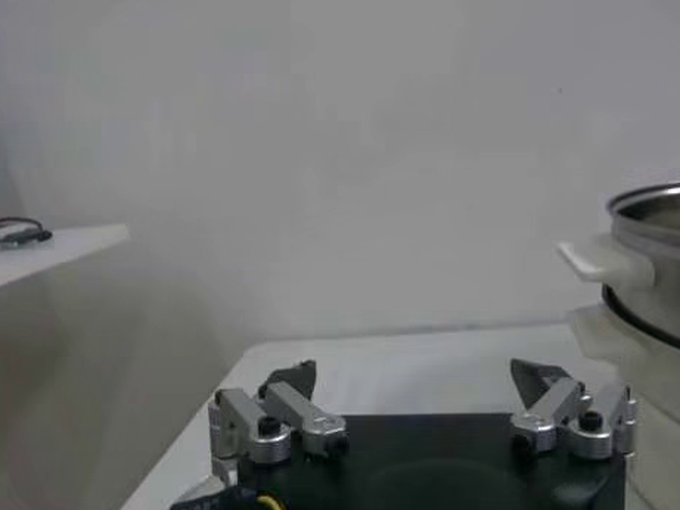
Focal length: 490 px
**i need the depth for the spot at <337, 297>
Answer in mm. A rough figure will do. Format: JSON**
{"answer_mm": 728}

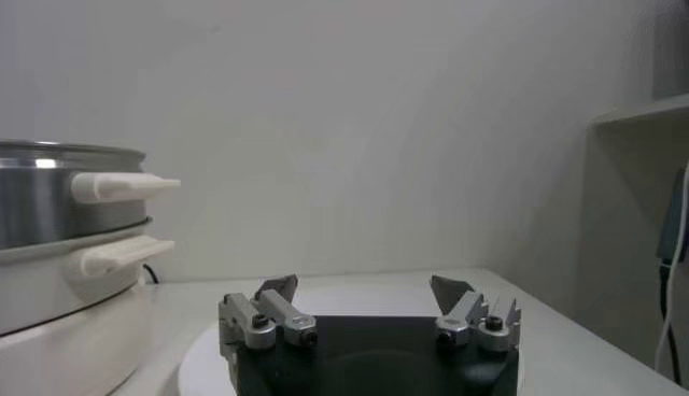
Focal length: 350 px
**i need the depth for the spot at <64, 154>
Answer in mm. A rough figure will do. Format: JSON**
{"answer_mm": 268}

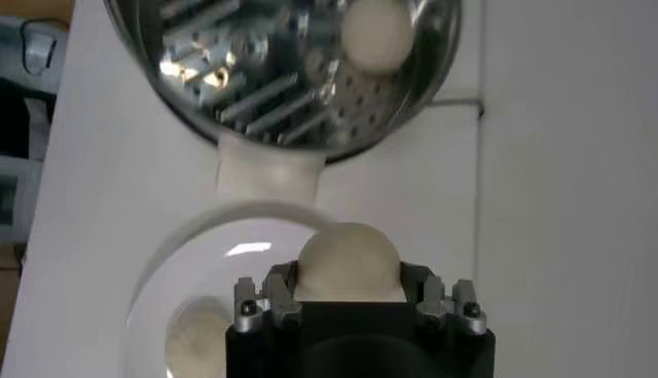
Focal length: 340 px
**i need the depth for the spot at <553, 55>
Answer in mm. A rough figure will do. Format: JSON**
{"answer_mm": 428}

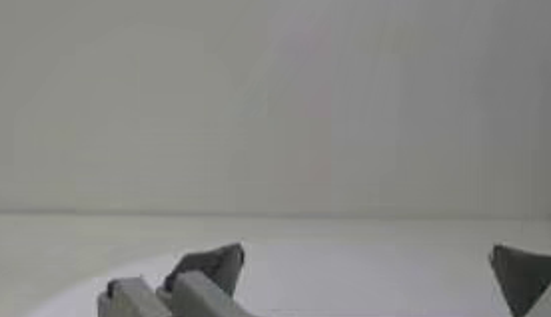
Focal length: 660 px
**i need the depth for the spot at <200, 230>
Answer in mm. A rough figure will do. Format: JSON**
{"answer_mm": 612}

